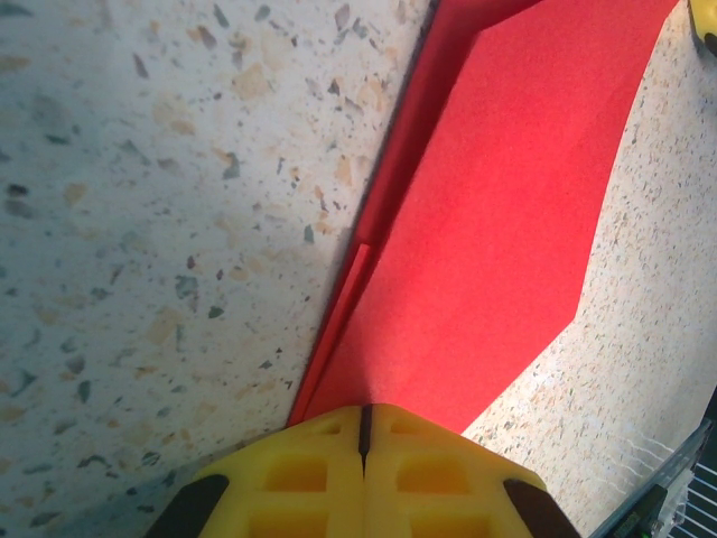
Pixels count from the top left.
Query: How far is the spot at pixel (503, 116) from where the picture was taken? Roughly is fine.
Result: 4 inches.
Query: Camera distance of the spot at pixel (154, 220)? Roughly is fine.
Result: 2 inches.
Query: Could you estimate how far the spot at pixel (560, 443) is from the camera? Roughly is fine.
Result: 7 inches.
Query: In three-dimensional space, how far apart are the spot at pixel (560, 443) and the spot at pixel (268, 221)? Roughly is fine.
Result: 7 inches.
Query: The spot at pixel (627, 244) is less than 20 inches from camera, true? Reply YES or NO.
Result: YES.
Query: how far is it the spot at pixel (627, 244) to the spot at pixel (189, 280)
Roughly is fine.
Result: 7 inches.
